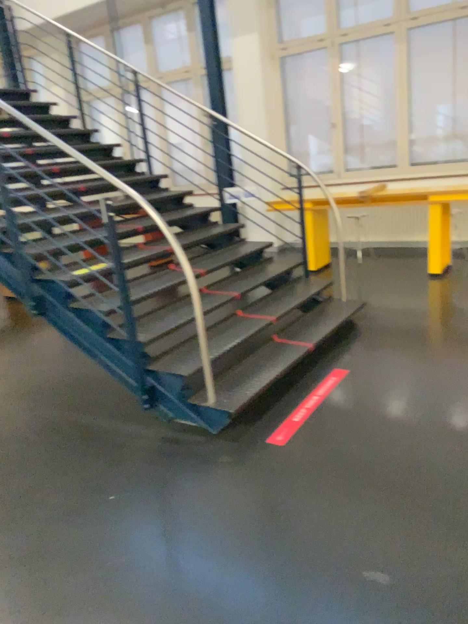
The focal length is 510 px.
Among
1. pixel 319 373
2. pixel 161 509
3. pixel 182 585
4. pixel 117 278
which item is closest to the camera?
pixel 182 585

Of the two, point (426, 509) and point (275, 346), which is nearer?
point (426, 509)

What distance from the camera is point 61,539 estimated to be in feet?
7.30

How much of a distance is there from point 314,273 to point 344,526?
299 cm

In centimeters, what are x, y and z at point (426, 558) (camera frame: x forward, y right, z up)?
(189, 72, -93)

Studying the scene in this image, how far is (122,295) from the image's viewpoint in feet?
9.67

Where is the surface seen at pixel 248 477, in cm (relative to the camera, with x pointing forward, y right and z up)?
(247, 8, -83)

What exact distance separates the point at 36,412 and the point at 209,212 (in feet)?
7.83

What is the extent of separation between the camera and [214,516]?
2240 millimetres

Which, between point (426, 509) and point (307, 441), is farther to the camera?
point (307, 441)

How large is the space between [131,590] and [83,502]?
662 millimetres

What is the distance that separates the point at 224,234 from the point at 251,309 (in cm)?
101

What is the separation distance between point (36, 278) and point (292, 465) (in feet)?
6.96

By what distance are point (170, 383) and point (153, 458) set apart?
1.50 feet

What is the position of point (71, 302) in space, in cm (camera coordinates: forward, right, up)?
(332, -105, 2)

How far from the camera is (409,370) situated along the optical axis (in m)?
3.38

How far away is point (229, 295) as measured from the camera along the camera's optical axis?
396 centimetres

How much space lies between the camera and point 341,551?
1971 millimetres

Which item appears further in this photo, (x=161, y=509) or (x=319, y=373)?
(x=319, y=373)

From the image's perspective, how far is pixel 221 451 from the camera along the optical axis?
273cm

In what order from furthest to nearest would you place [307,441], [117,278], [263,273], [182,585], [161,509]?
[263,273] > [117,278] > [307,441] > [161,509] > [182,585]

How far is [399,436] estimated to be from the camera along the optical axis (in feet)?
8.77

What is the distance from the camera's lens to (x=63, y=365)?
14.0 feet
